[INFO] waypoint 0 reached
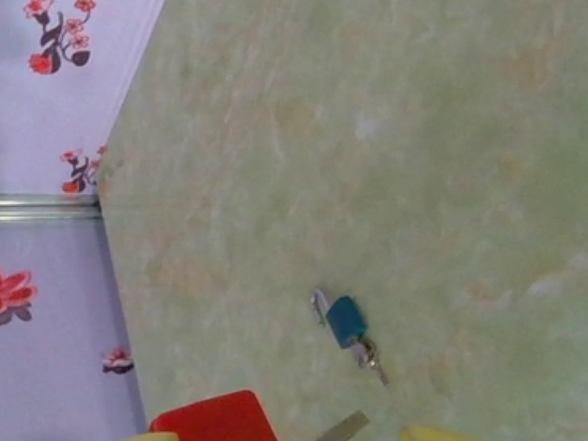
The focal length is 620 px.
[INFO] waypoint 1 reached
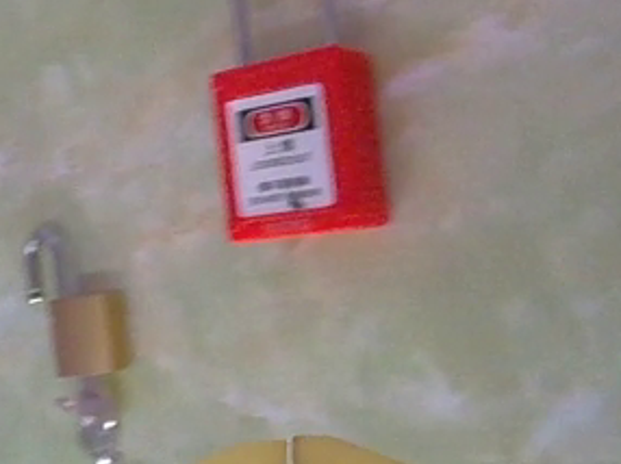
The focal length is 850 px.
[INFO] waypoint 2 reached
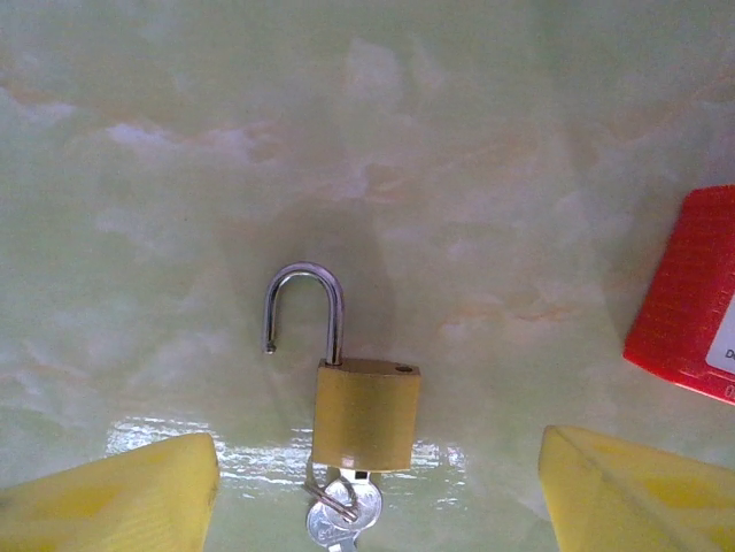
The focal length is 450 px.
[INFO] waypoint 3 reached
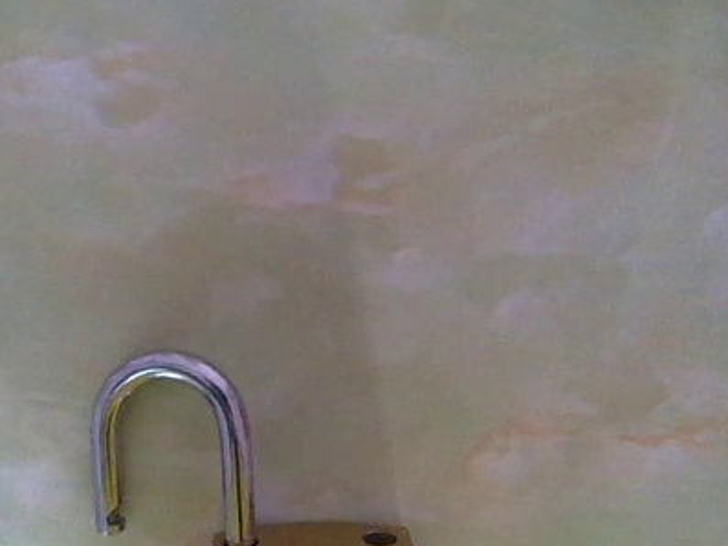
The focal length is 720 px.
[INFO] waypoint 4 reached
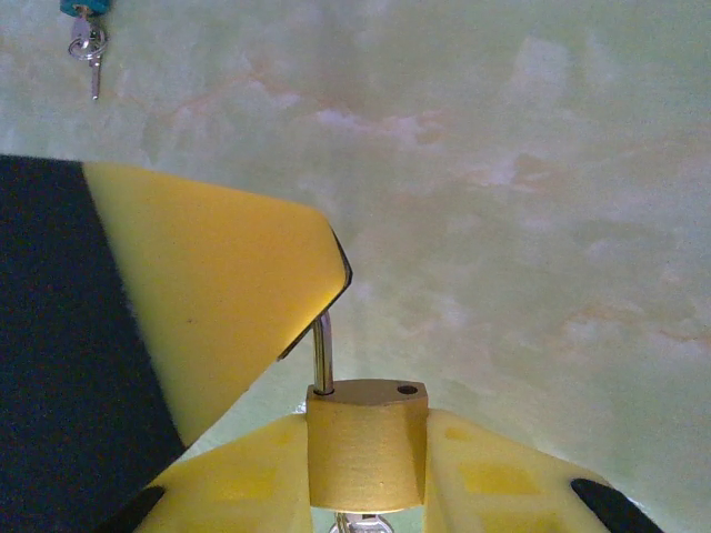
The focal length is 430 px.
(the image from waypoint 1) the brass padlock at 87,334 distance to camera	26 cm
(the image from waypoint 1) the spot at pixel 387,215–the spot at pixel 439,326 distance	3 cm
